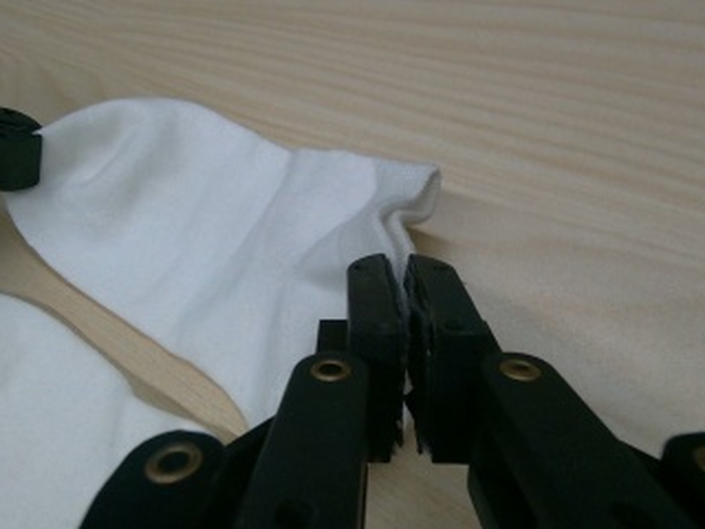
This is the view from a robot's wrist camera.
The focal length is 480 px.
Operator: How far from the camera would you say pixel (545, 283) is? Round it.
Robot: 14 centimetres.
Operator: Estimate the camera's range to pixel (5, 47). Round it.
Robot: 27 centimetres.
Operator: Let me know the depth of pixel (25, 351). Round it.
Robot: 16 centimetres.
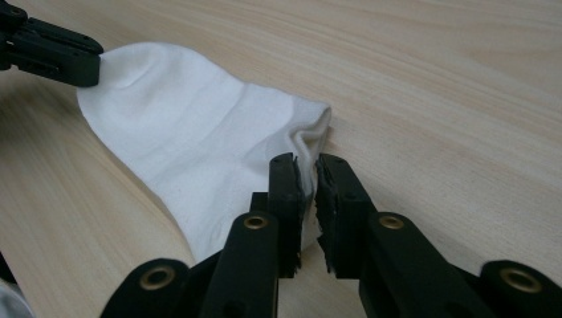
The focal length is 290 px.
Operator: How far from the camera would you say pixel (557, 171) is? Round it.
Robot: 12 centimetres.
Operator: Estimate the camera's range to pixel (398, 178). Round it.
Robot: 13 centimetres.
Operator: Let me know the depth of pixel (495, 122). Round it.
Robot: 13 centimetres.
